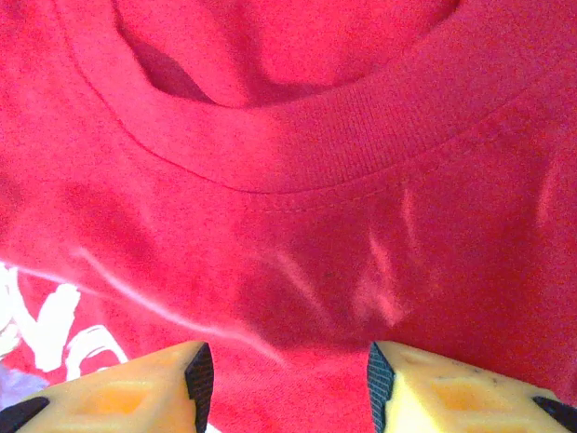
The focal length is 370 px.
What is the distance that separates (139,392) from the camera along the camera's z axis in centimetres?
7.0

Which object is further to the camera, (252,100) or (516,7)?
(252,100)

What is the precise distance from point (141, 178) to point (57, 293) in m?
0.061

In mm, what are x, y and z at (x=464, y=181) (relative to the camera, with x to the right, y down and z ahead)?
(44, -9, 91)

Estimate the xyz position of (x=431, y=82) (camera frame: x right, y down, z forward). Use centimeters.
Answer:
(3.5, -3.3, 8.9)

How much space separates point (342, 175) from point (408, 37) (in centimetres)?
3.9

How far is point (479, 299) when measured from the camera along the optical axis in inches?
3.63

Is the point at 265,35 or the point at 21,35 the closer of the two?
the point at 265,35

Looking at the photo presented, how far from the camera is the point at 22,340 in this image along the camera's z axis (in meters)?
0.155

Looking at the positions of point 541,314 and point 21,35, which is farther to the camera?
point 21,35

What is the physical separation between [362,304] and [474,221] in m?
0.036

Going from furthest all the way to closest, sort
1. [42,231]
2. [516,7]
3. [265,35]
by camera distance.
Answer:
[42,231], [265,35], [516,7]

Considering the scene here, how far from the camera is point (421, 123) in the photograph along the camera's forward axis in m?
0.090

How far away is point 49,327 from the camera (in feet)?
0.479

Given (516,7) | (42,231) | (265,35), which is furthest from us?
(42,231)

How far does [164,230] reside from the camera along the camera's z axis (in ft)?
0.385

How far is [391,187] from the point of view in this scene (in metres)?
0.095

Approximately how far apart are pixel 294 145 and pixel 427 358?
0.061 meters

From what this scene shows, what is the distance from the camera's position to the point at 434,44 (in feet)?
0.288

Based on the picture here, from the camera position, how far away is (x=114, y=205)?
0.122 metres

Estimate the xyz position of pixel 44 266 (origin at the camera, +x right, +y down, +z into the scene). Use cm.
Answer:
(-8.7, 1.8, 12.9)

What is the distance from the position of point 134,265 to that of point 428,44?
10.6cm
